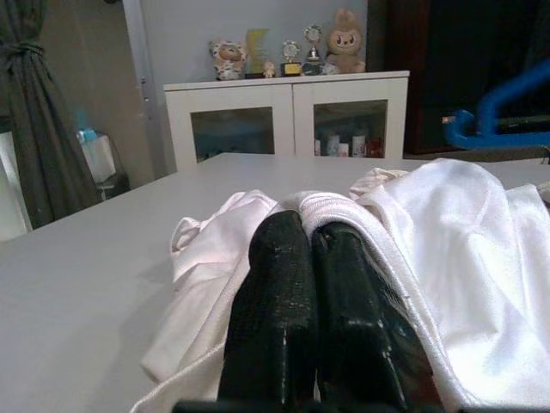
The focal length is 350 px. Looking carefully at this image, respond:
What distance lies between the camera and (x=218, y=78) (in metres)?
1.284

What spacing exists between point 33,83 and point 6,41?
0.430ft

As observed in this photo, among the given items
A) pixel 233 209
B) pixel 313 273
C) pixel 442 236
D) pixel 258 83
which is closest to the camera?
pixel 313 273

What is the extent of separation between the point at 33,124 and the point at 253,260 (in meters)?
1.358

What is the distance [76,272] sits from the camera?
1.187ft

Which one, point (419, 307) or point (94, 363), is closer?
point (419, 307)

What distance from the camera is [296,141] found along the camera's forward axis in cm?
109.0

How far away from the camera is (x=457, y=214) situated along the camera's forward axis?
0.222 m

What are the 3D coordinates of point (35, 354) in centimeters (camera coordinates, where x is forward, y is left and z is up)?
(24.9, 17.6, -10.5)

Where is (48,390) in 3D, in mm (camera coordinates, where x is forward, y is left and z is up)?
(218, 145, -115)

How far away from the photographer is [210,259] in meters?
0.265

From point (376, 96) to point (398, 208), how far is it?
955mm

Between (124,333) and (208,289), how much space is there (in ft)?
0.353

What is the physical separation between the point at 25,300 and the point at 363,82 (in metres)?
1.007

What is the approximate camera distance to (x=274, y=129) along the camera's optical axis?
3.495 feet

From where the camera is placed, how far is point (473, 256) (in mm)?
183

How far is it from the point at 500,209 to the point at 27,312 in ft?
1.248

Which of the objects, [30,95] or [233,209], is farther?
[30,95]

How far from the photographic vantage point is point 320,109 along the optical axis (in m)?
1.078

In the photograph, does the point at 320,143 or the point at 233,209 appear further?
the point at 320,143

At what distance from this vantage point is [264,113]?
1.048m

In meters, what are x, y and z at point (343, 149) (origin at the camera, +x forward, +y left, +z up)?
(1.165, -0.215, 0.196)

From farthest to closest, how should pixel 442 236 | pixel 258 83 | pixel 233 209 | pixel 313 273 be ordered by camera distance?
pixel 258 83
pixel 233 209
pixel 442 236
pixel 313 273
